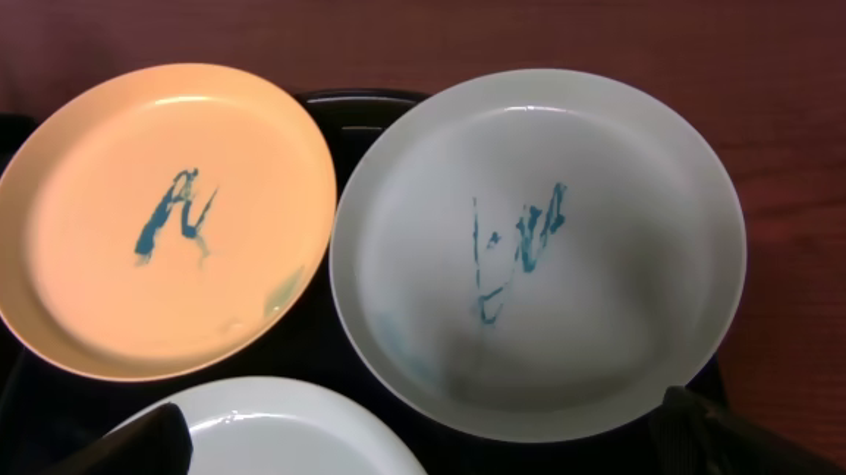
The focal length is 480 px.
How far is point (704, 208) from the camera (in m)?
0.203
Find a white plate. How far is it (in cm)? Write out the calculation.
Location: (532, 332)
Opposite edges: (330, 255), (745, 255)
Size in pixels = 745 - 330 = 415 px
Physical size ~ 17.8 cm
Distance = focal length * physical size / size in pixels = 480 * 17.8 / 415 = 20.6 cm
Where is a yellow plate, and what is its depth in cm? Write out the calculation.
Location: (160, 214)
Opposite edges: (32, 350), (287, 95)
Size in pixels = sqrt((287 - 32)**2 + (350 - 95)**2) = 361 px
Physical size ~ 17.8 cm
Distance = focal length * physical size / size in pixels = 480 * 17.8 / 361 = 23.7 cm
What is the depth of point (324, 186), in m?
0.252
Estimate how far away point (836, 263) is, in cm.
23.3
